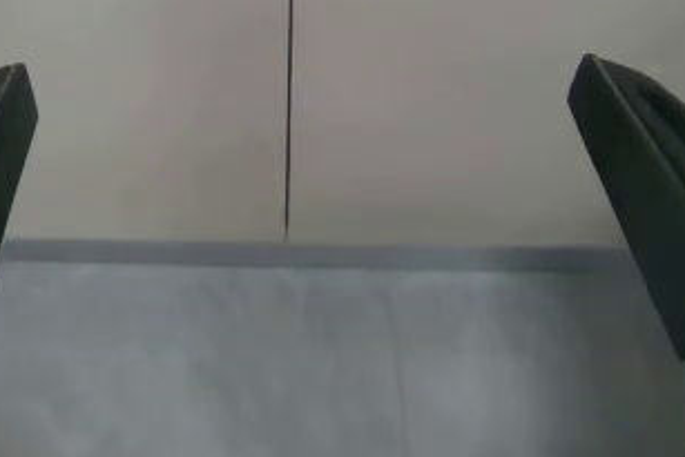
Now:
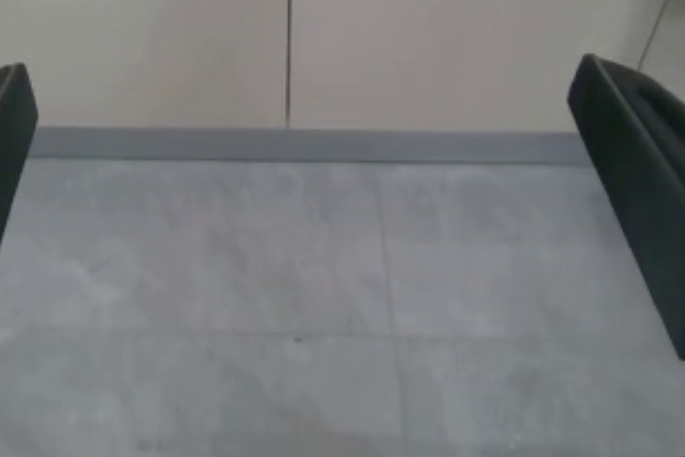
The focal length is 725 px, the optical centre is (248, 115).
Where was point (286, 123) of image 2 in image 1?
[285, 234]
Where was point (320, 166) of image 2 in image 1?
[324, 269]
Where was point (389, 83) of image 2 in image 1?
[407, 197]
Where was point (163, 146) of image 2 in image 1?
[144, 248]
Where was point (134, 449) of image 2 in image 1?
out of view
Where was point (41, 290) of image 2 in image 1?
out of view
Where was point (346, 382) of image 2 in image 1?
out of view
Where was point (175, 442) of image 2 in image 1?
out of view
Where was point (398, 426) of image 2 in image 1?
out of view
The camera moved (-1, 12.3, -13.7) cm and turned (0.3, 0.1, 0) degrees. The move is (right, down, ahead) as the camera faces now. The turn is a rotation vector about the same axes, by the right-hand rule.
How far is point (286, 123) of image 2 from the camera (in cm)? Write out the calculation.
Same point in image 1: (285, 234)
Lens distortion: small
Corrected for the turn = (285, 234) rotated by (-0.3, -0.1, 0) degrees = (284, 238)
Shift in y = 238 − 123 = 115 px
Pixels from centre = 238 − 115 = 123 px
Depth = (focal length × move down − pixels from centre × move ahead) ÷ shift = (725 × 12.3 − 123 × (-13.7)) ÷ 115 = (8917.5 − (-1685.1)) ÷ 115 = 10602.6 ÷ 115 = 92.2 cm
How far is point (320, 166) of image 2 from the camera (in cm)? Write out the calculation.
Same point in image 1: (324, 269)
Lens distortion: small
Corrected for the turn = (324, 269) rotated by (-0.3, -0.1, 0) degrees = (323, 273)
Shift in y = 273 − 166 = 107 px
Pixels from centre = 273 − 115 = 158 px
Depth = (focal length × move down − pixels from centre × move ahead) ÷ shift = (725 × 12.3 − 158 × (-13.7)) ÷ 107 = (8917.5 − (-2164.6)) ÷ 107 = 11082.1 ÷ 107 = 103.6 cm
